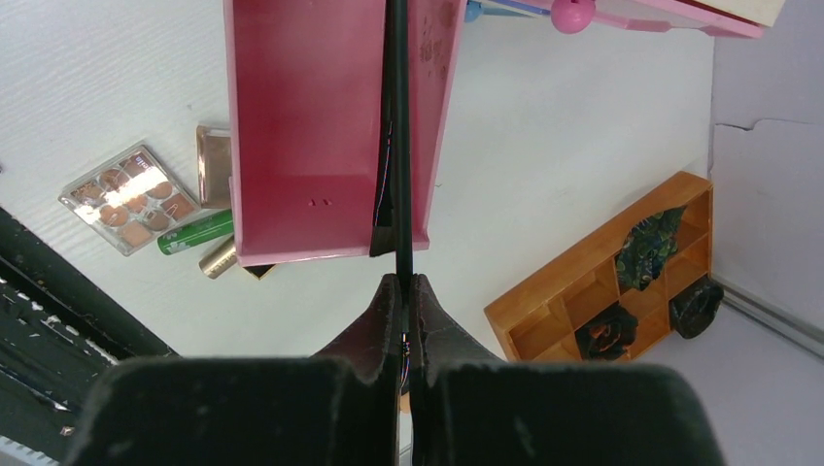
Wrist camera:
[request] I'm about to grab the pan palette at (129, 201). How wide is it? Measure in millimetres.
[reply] approximately 74 millimetres
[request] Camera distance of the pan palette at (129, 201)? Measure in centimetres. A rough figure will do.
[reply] approximately 33 centimetres
